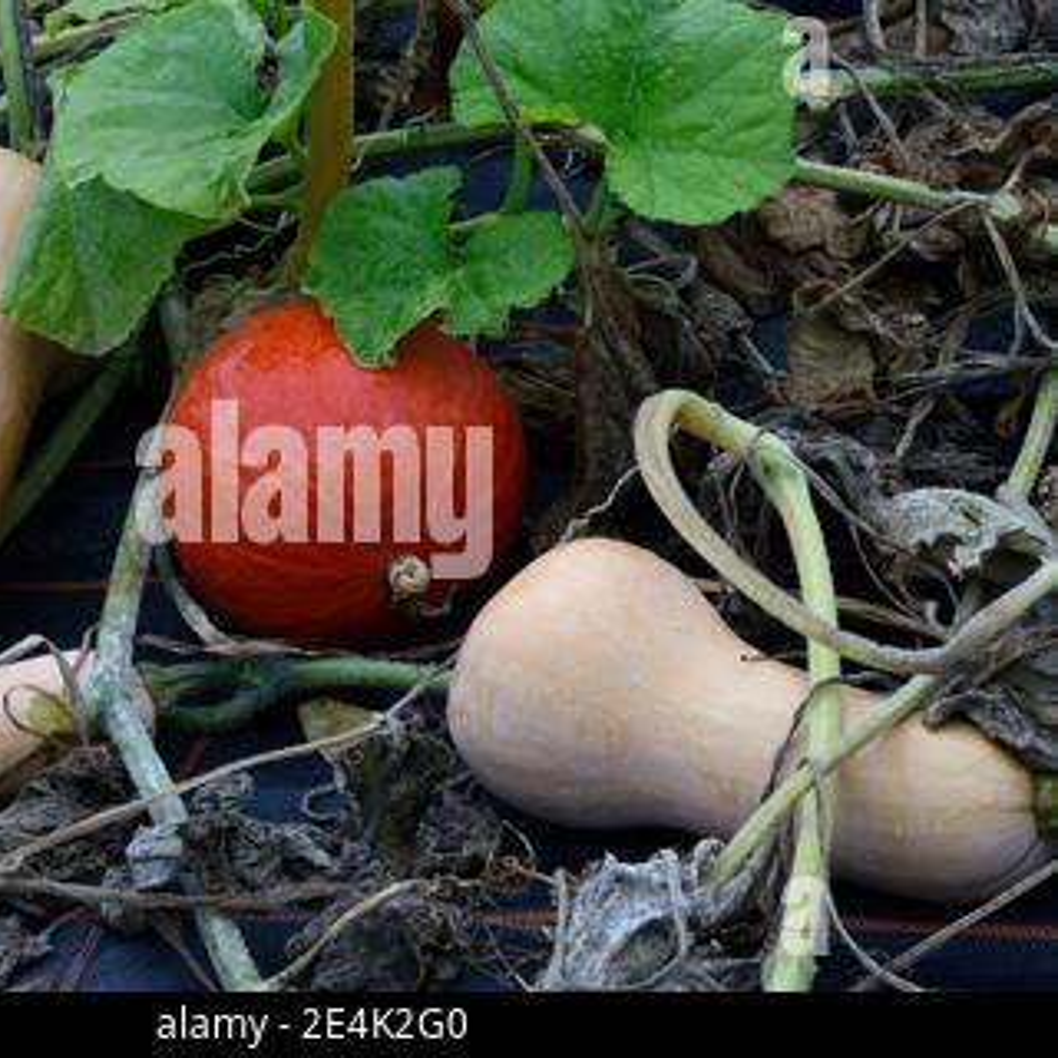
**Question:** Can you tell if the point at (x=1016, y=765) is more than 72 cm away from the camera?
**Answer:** Yep

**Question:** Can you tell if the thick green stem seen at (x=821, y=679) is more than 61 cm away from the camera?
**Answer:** Yep

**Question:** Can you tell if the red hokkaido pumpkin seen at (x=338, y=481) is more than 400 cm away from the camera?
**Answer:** Nope

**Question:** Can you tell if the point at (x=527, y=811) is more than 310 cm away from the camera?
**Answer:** Nope

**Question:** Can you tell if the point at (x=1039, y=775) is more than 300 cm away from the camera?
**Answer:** Nope

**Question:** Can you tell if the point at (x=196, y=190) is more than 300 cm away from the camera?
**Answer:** Nope

